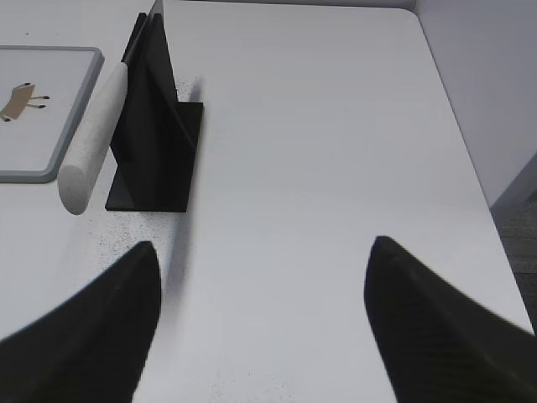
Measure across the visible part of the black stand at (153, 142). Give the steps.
Physical size ≈ 16.7 cm
Edges: (144, 211), (167, 52)
Apparent size = √((167 − 144)² + (211 − 52)²) = 161 px
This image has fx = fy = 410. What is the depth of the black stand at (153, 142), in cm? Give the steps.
Distance = focal length × physical size ÷ apparent size = 410 × 16.7 ÷ 161 = 42.5 cm
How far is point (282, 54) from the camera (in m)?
0.570
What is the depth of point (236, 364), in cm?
32.5
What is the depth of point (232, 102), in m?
0.509
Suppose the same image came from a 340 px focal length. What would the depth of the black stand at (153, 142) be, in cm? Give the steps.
Distance = focal length × physical size ÷ apparent size = 340 × 16.7 ÷ 161 = 35.3 cm
